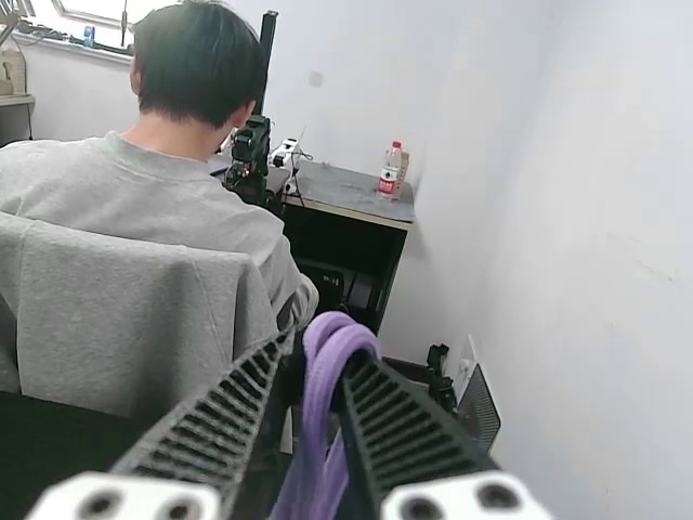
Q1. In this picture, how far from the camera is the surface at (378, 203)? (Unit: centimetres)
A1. 183.6 cm.

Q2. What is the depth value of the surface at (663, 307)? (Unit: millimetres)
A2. 721 mm.

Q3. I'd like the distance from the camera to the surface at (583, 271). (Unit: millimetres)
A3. 1007 mm.

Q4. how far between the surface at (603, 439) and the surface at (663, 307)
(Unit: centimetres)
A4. 25.5 cm.

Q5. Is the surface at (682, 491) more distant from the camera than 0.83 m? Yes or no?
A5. No.

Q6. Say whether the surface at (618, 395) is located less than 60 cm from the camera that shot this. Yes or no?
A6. No.

